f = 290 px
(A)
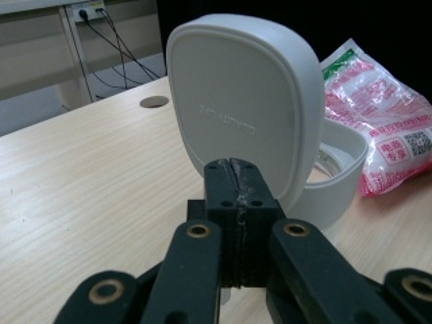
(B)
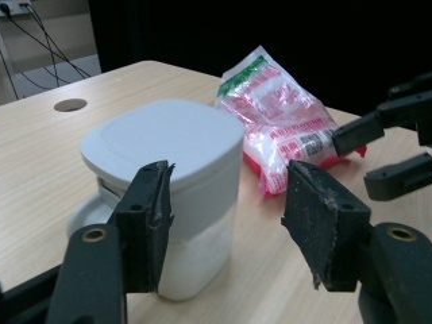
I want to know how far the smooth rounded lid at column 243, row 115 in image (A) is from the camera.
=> about 11.5 centimeters
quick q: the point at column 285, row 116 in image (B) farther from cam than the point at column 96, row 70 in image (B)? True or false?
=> false
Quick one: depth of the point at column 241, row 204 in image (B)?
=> about 29.7 centimeters
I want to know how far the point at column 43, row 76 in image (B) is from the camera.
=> about 149.6 centimeters
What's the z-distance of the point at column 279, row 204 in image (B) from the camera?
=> about 28.3 centimeters
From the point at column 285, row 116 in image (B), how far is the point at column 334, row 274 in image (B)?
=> about 27.8 centimeters
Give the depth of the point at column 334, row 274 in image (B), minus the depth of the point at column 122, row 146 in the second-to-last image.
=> -29.8 centimeters
